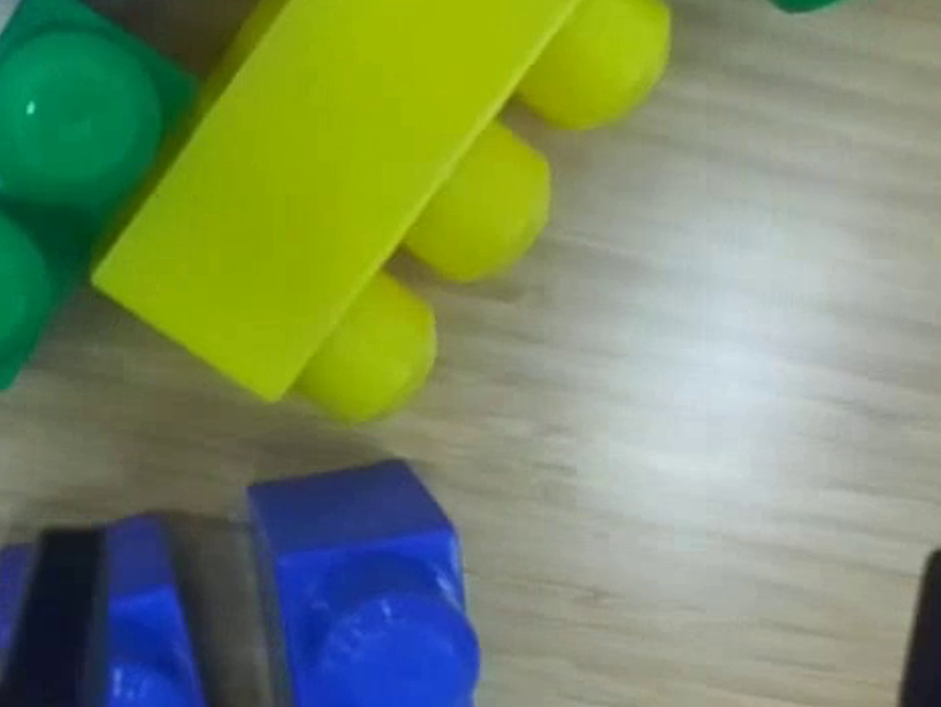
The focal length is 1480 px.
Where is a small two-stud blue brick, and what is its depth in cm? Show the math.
Pixel: (377, 671)
Edges: (281, 703), (479, 673)
Size in the image = sqrt((479 - 281)^2 + (703 - 673)^2) = 200 px
Real size: about 3.4 cm
Depth = focal length * real size / size in the image = 1480 * 3.4 / 200 = 25.2 cm
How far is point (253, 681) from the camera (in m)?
0.294
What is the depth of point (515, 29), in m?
0.233
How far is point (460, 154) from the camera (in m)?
0.238
